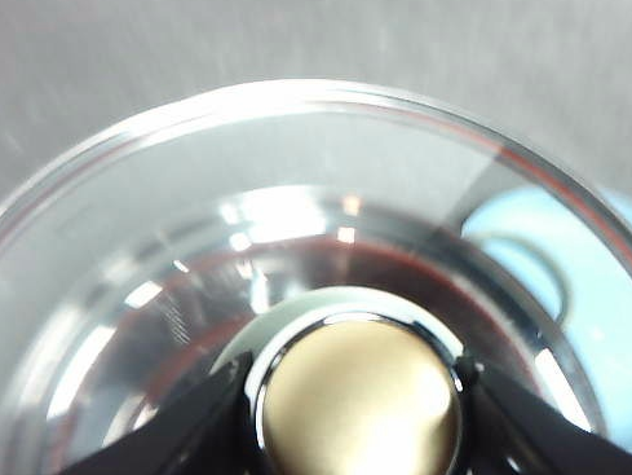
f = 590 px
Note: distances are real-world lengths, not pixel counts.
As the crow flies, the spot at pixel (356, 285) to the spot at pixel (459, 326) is 3.8cm.
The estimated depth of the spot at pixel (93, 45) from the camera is 57.0cm.
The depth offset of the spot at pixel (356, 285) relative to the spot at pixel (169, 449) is 10.9cm.
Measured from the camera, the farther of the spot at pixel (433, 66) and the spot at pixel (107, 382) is the spot at pixel (433, 66).
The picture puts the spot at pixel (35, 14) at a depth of 59.1cm.
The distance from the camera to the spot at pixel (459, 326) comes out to 19.6cm.
